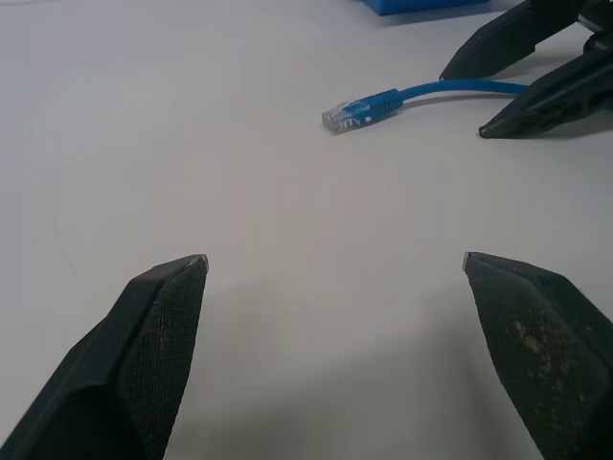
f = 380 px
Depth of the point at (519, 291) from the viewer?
It's 7.5 centimetres away.

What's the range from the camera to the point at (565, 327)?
6.2 centimetres from the camera.

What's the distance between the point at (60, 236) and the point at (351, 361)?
My estimate is 12.3 centimetres.

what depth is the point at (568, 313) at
6.4 centimetres or so.

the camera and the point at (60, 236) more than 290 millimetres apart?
no

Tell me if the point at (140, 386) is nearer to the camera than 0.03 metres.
no

